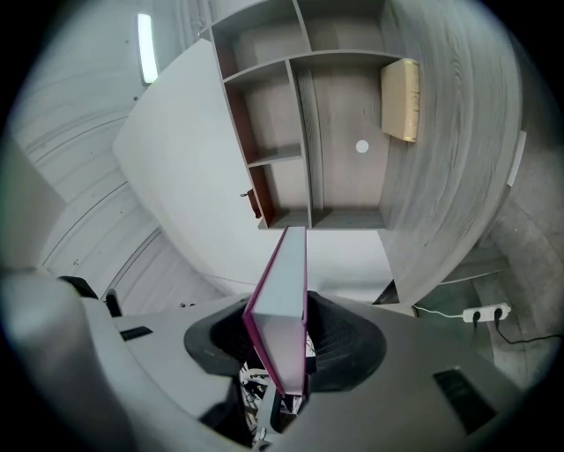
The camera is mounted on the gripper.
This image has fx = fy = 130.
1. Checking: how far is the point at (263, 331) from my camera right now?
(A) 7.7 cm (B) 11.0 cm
(A)
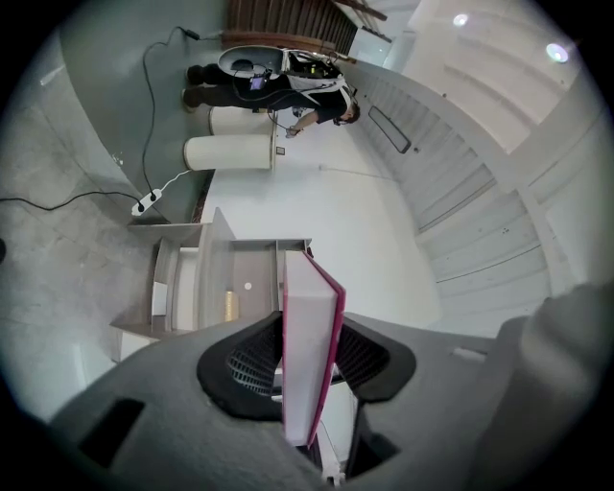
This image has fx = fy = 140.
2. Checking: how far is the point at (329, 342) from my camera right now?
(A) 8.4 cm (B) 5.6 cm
(A)
